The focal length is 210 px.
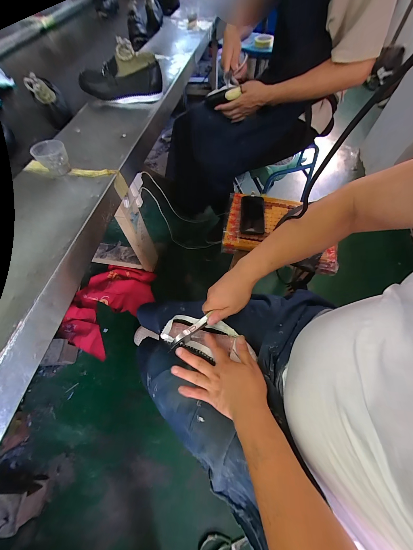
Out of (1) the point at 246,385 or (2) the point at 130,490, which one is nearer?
(1) the point at 246,385

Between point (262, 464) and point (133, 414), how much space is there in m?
0.72

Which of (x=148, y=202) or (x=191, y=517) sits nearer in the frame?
(x=191, y=517)

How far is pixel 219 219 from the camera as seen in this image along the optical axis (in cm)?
106.1

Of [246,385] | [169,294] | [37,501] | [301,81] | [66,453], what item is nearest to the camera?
[246,385]

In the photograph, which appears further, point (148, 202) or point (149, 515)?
point (148, 202)

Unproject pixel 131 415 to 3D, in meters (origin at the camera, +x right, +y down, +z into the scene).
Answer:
(-0.295, 0.547, 0.803)

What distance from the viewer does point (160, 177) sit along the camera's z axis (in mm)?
1275

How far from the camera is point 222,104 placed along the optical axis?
2.231ft

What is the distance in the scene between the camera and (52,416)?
2.589 ft

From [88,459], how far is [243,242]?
3.124 ft

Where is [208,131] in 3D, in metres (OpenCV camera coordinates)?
(0.006, -0.551, 0.791)

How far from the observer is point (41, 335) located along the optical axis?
0.32 metres

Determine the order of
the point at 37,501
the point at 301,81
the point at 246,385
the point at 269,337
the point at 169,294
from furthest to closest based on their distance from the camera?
the point at 169,294 > the point at 37,501 > the point at 301,81 > the point at 269,337 > the point at 246,385

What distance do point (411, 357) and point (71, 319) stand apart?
1.11 metres

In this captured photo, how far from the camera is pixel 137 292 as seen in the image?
3.350 ft

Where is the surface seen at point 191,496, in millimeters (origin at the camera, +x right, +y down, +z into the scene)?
(-49, 734, 681)

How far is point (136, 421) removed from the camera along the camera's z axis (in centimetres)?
79.5

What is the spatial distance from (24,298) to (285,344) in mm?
456

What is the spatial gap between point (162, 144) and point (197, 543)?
6.256 ft

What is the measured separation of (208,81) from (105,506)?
2666mm

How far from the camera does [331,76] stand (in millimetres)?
552

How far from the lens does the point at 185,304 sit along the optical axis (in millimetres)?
516
